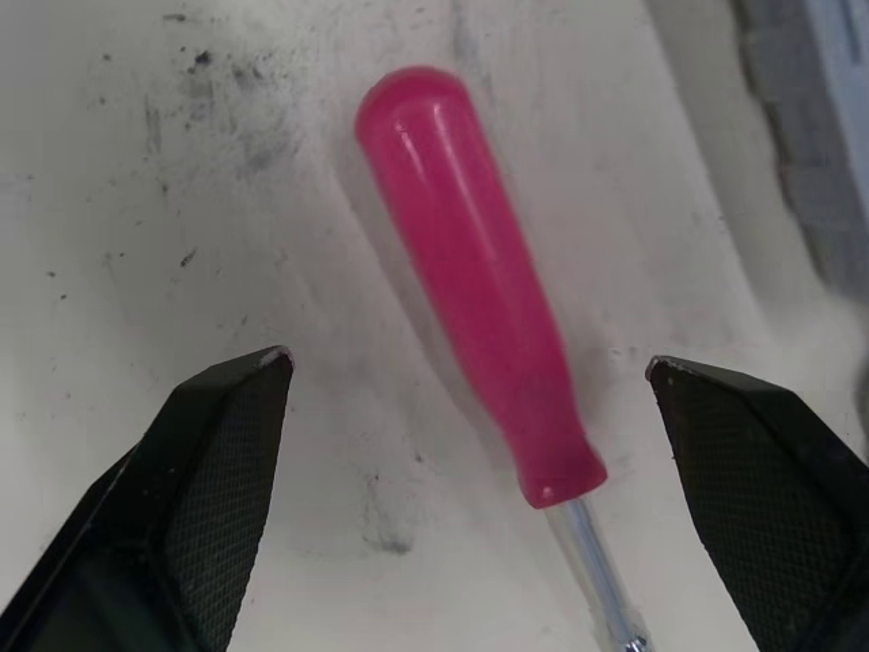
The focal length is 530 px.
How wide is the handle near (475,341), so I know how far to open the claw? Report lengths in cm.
1.8 cm.
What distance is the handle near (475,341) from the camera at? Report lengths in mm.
93 mm.
